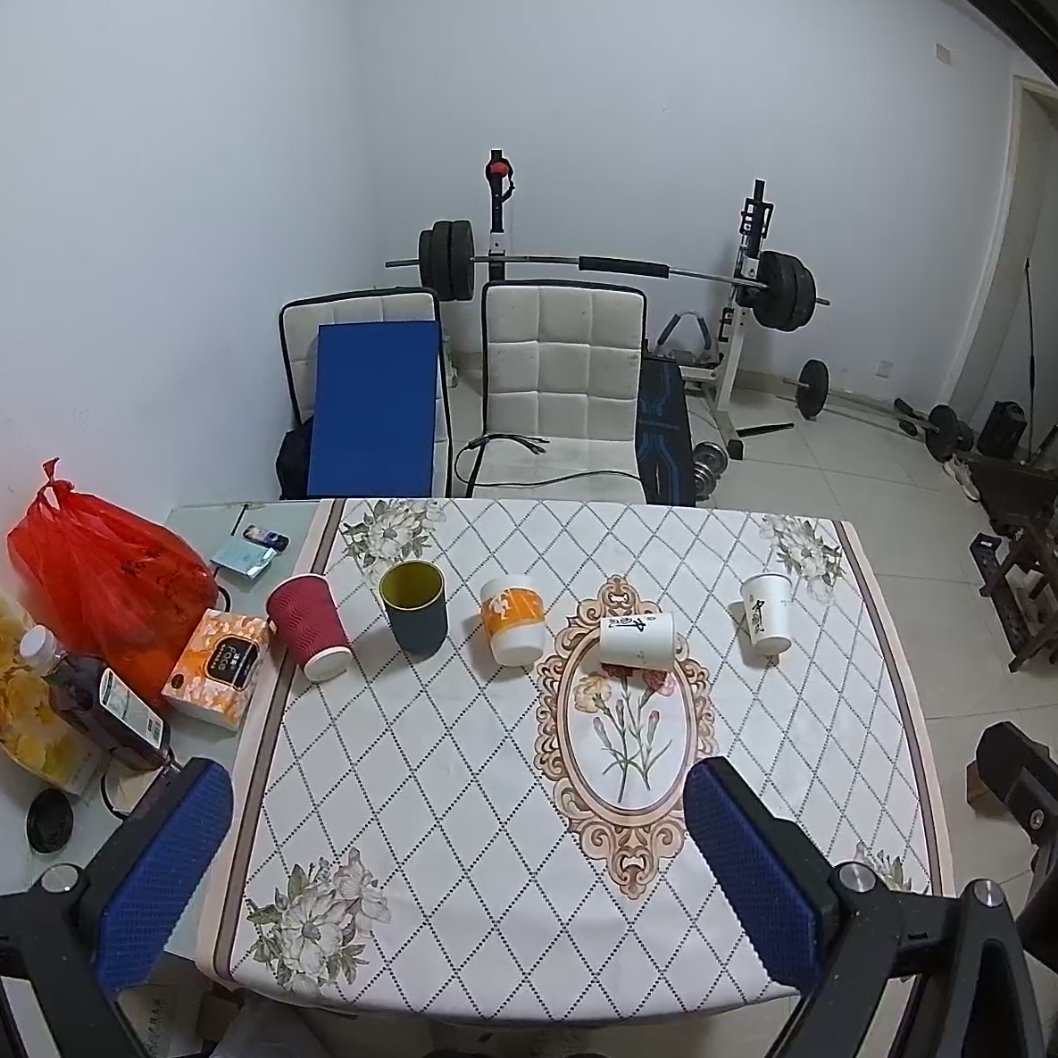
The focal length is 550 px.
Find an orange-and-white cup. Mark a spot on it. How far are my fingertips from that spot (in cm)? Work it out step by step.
Where the fingertips would meet: pixel (454, 742), depth ≈ 13.1 cm
Orange-and-white cup: pixel (514, 615), depth ≈ 61.8 cm
Ahead = object depth − fingertip depth = 61.8 − 13.1 = 48.7 cm
Right of the fingertips ≈ 6.8 cm
Down from the fingertips ≈ -1.7 cm
Total distance = √(ahead² + right² + down²) = √(48.7² + 6.8² + (-1.7)²) = 49.2 cm
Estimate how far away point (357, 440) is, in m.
1.224
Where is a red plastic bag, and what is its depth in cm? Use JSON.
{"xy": [122, 587], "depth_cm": 58.7}
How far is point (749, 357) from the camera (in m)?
2.177
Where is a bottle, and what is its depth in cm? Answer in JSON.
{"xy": [93, 700], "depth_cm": 47.6}
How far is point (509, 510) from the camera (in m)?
0.818
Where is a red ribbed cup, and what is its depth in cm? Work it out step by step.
Position in the image: (301, 607)
Edges: (290, 577), (327, 680)
Size in the image = √((327 − 290)² + (680 − 577)²) = 109 px
Actual size ≈ 13.2 cm
Depth = focal length × actual size / size in the image = 550 × 13.2 / 109 = 66.6 cm
